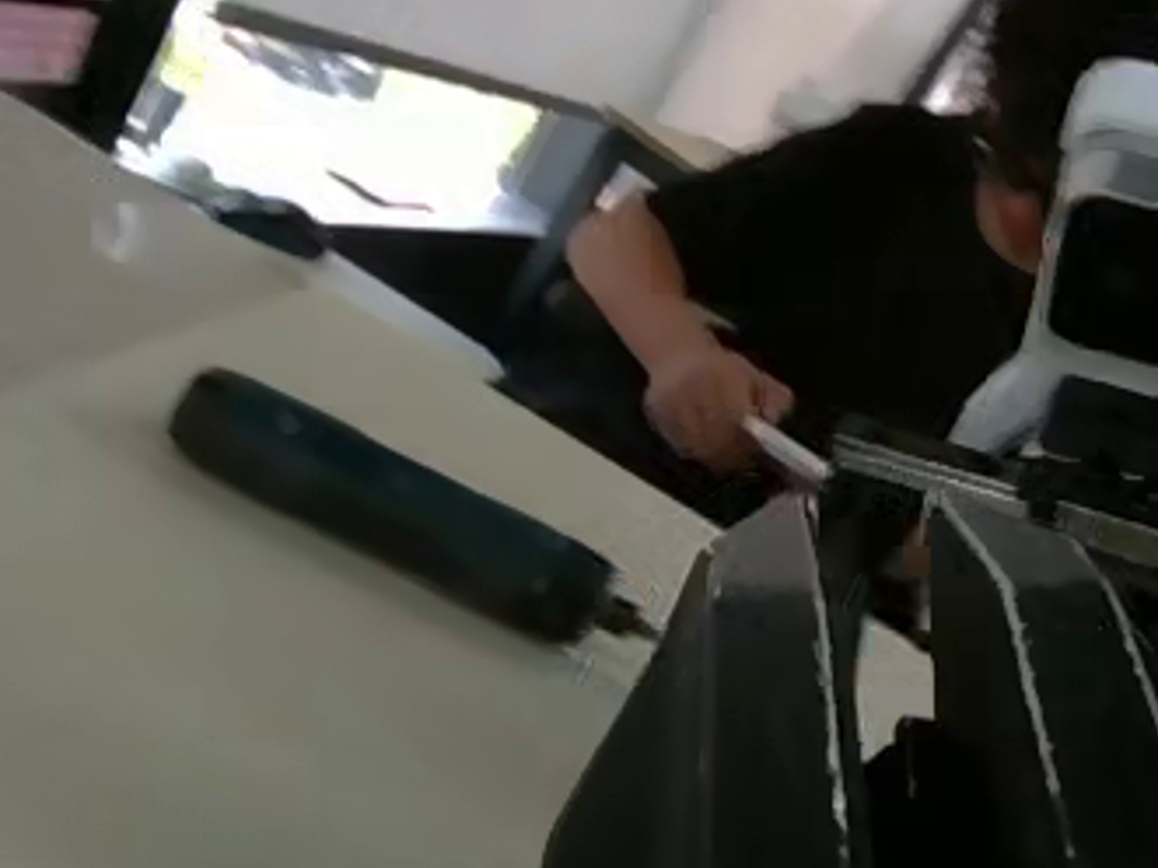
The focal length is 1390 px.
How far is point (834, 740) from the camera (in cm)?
6.6
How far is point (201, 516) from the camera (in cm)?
47.2
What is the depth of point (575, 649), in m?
0.540
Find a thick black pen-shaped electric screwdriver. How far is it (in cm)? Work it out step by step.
Position in the image: (285, 453)
Edges: (392, 560), (436, 472)
Apparent size = sqrt((436 - 392)**2 + (560 - 472)**2) = 98 px
Real size ~ 3.6 cm
Distance = focal length * real size / apparent size = 1390 * 3.6 / 98 = 51.1 cm
